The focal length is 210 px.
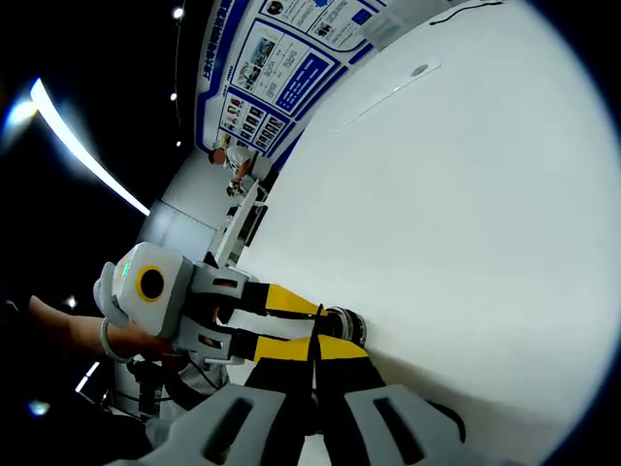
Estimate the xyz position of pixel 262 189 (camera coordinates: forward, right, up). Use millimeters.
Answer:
(2268, -597, 579)

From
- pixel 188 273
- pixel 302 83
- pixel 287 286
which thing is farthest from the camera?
pixel 302 83

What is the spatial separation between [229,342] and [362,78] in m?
0.772

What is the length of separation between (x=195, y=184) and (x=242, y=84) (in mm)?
2634

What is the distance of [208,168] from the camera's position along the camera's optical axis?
13.053ft

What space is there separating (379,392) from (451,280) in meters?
0.079

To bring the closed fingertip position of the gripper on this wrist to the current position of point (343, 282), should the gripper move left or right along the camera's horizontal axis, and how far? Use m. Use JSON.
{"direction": "right", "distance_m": 0.022}

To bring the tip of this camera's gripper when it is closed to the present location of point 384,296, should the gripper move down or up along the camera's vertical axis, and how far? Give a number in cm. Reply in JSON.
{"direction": "up", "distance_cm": 2.2}

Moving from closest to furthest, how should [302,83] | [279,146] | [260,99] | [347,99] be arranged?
[347,99] → [302,83] → [260,99] → [279,146]

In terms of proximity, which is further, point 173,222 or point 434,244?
point 173,222

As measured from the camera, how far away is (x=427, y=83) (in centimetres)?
19.6

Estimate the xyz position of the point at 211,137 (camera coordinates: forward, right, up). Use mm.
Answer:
(3314, -2032, 2021)

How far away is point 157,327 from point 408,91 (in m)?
0.418

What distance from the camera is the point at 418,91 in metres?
0.208

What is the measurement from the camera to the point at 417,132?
0.179 meters

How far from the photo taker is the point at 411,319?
0.354ft

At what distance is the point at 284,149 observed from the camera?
3.158 meters

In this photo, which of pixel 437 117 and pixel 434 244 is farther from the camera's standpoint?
pixel 437 117

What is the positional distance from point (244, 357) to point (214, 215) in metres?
4.470

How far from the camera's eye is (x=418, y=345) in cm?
9.5

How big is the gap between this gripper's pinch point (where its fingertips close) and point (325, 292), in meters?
0.071

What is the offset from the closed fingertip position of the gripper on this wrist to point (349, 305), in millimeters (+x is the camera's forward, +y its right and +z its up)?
(35, 25, 9)

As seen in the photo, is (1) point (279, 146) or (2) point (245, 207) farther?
(1) point (279, 146)

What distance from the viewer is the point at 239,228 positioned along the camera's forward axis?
2106 mm

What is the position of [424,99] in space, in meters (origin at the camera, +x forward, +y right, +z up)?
(0.190, 0.141, 0.180)

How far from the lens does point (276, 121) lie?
259.4cm

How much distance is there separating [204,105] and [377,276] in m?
3.733
